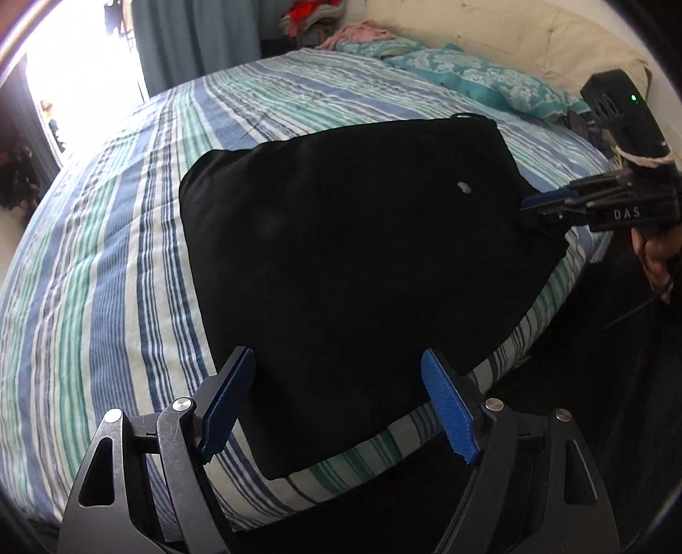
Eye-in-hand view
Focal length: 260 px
The range from the camera to the surface at (528, 333) is 17.2 cm.
The depth of the surface at (243, 340) is 12.7 cm.
The camera's distance to the surface at (230, 230) comes out to 15.7 cm.
The distance between the lens and the surface at (412, 327) is 13.2 cm.
The straight-line distance between the surface at (260, 88) and the surface at (528, 333) is 89.8 cm.
As the crow flies, the surface at (230, 230) to the surface at (243, 340) is 7.3 cm.
The camera sees the surface at (241, 103) at a depth of 53.5 cm.
The surface at (260, 88) lies at roughly 64.0 cm from the camera.
